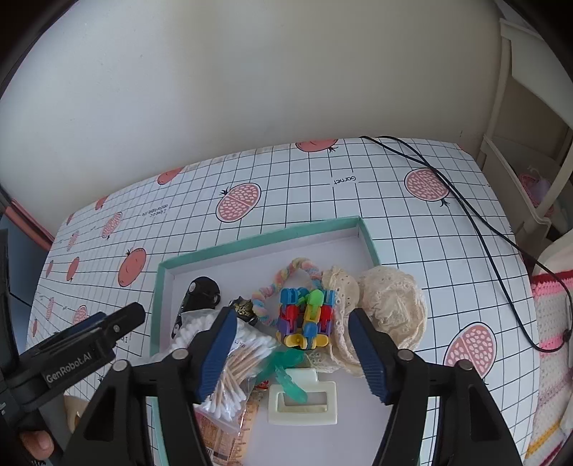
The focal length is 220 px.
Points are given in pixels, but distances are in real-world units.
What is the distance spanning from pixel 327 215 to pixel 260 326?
0.143 meters

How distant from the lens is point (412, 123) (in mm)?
311

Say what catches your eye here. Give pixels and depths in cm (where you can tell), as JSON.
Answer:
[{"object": "pastel braided ring", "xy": [282, 276]}, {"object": "striped knitted cloth", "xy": [552, 322]}, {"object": "black cable", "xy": [476, 222]}, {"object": "colourful block toy", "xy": [304, 317], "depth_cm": 14.0}, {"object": "black toy car", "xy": [198, 292], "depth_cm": 19.6}, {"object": "shallow teal-rimmed box", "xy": [257, 239], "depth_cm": 21.8}]

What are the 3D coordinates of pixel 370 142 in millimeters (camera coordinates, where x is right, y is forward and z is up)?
(125, 301, 175)

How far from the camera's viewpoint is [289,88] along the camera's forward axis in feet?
0.961

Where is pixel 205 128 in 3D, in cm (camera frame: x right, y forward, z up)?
(-17.0, 36.4, 24.9)

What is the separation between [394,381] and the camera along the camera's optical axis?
0.062 metres

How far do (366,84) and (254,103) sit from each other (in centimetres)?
19.7

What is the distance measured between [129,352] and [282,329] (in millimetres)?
233

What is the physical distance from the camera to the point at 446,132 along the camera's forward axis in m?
0.302

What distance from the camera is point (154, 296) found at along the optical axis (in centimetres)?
20.7

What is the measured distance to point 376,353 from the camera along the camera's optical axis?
0.074 metres

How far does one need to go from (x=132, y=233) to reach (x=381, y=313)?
40.0 centimetres

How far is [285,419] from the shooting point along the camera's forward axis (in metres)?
0.126

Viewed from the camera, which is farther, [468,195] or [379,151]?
[379,151]

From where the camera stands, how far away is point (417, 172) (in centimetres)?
25.6

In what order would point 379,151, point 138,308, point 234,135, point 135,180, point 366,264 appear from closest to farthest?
point 138,308 < point 366,264 < point 379,151 < point 234,135 < point 135,180

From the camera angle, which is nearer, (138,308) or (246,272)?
(138,308)
